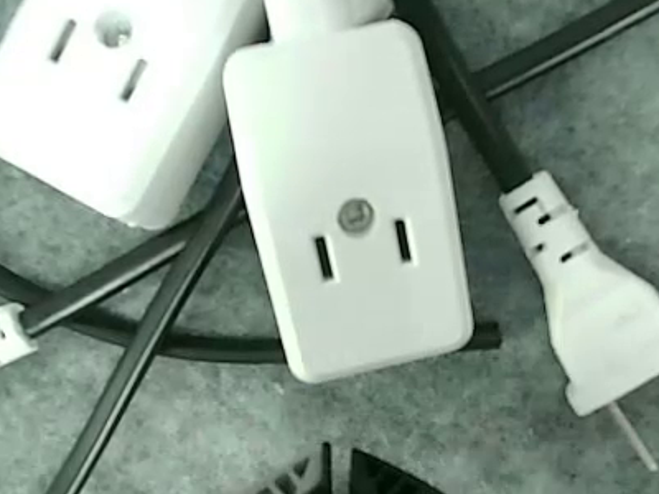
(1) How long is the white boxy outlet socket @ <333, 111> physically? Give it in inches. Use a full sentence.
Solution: In real life, the white boxy outlet socket @ <333, 111> is about 1.9 inches long.
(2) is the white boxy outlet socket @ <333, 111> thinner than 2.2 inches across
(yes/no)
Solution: yes
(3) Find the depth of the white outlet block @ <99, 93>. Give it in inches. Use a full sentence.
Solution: The range from the camera to the white outlet block @ <99, 93> is 4.4 inches.
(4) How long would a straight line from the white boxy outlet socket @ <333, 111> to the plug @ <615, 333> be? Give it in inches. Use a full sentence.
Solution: The vector from the white boxy outlet socket @ <333, 111> to the plug @ <615, 333> has a length of 2.2 inches.
